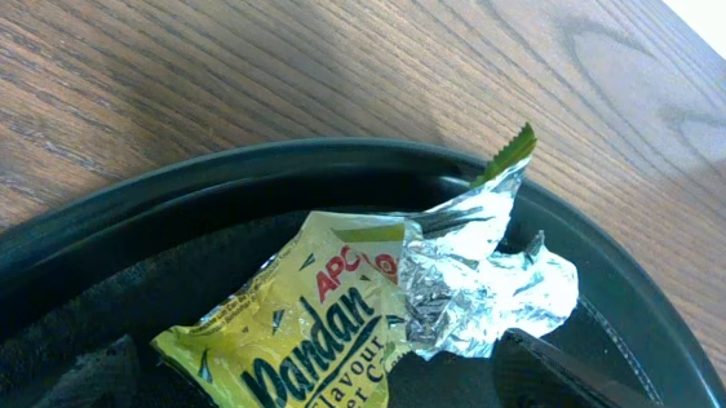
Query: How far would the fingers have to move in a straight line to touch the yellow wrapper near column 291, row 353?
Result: about 0.6 centimeters
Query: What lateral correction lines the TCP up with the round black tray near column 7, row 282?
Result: left by 6.1 centimeters
